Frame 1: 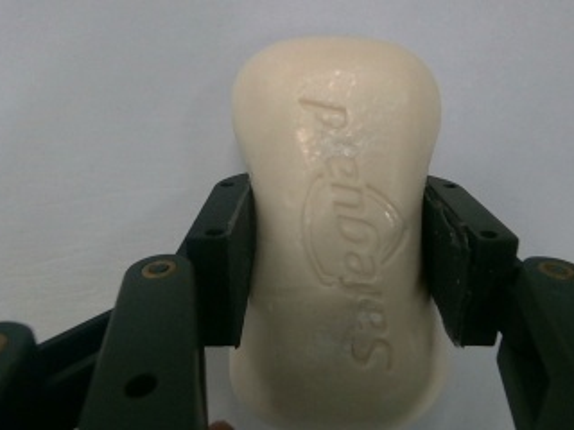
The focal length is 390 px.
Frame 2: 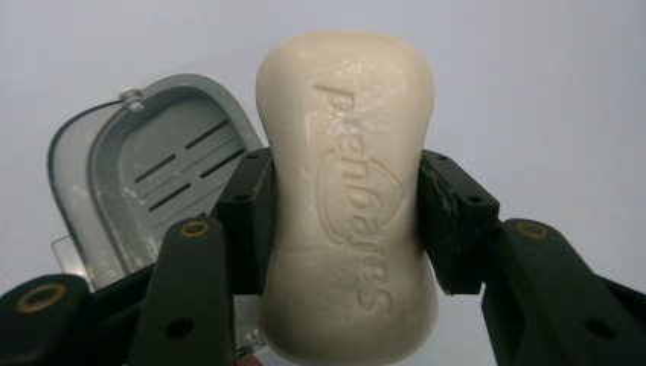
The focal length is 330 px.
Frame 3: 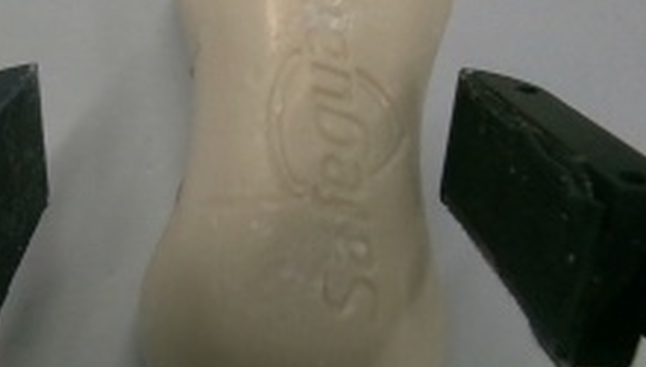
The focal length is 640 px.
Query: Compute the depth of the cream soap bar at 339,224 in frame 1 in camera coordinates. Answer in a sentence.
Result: That's 0.073 m.
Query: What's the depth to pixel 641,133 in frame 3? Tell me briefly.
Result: Looks like 0.153 m.
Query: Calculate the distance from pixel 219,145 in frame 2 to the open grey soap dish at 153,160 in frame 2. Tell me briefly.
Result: roughly 0.035 m
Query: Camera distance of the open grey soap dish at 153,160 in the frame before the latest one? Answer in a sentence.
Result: The camera is 0.157 m from the open grey soap dish at 153,160 in the frame before the latest one.
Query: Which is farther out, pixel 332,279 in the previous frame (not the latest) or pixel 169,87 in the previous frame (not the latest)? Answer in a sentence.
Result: Pixel 169,87 in the previous frame (not the latest) sits farther back.
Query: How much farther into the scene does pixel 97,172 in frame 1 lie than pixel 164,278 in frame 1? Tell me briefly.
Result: Just about 0.043 m.
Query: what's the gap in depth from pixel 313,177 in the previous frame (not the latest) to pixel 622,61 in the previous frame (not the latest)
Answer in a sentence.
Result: Pixel 622,61 in the previous frame (not the latest) is 0.154 m farther back.
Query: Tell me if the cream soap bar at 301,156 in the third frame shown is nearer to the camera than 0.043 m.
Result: no
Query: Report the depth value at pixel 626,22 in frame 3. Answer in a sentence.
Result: The depth is 0.154 m.
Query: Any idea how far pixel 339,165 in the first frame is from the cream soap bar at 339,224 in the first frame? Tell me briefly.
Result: Estimated: 0.011 m.
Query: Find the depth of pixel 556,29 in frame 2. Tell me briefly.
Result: Approximately 0.232 m.
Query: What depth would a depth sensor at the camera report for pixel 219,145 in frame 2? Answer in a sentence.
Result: It's 0.153 m away.
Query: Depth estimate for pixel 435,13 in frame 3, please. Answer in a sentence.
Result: Pixel 435,13 in frame 3 sits about 0.113 m away.
